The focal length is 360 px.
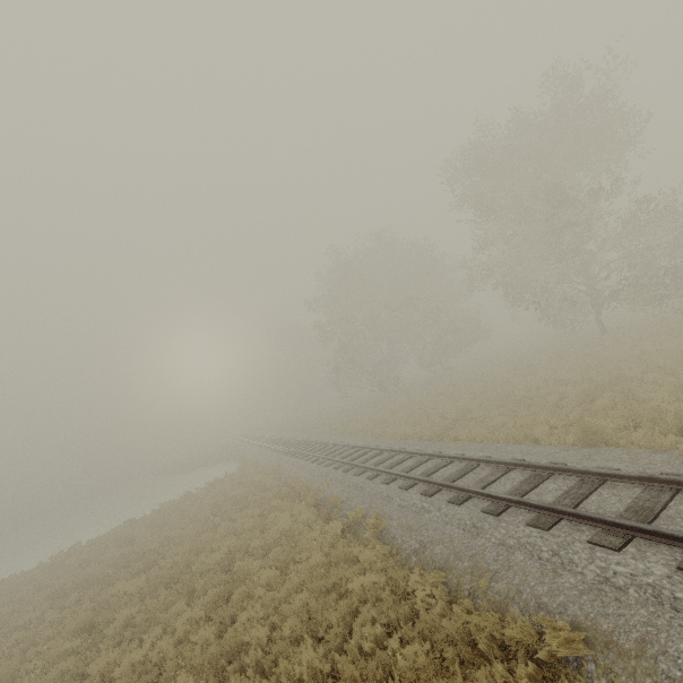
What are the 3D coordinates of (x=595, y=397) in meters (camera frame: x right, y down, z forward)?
(9.67, 2.15, 13.56)

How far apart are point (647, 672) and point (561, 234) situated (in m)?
20.7

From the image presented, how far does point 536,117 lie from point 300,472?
25276 millimetres

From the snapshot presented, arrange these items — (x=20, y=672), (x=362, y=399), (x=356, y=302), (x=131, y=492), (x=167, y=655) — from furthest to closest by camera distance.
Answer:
(x=131, y=492) → (x=362, y=399) → (x=356, y=302) → (x=20, y=672) → (x=167, y=655)

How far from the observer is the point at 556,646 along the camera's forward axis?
437cm

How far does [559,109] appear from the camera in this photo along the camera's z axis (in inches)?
813

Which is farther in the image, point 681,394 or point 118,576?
point 118,576

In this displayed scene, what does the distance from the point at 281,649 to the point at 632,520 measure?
661cm

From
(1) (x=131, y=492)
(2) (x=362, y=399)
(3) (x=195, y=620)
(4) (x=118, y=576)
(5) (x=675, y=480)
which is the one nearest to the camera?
(5) (x=675, y=480)

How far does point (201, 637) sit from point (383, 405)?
2611cm

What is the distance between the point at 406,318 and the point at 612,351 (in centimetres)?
2240

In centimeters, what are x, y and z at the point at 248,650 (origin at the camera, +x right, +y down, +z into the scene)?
(-186, 620, 712)

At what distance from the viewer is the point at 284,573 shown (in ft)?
32.0

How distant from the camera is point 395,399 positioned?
1375 inches

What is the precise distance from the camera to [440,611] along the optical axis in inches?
243

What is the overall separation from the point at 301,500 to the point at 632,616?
1289cm

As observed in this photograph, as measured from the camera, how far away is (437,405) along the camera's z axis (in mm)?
22996

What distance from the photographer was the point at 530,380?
782 inches

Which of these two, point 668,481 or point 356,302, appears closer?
point 668,481

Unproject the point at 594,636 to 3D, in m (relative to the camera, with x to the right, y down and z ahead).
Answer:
(3.23, 3.77, 4.48)

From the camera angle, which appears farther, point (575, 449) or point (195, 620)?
point (575, 449)
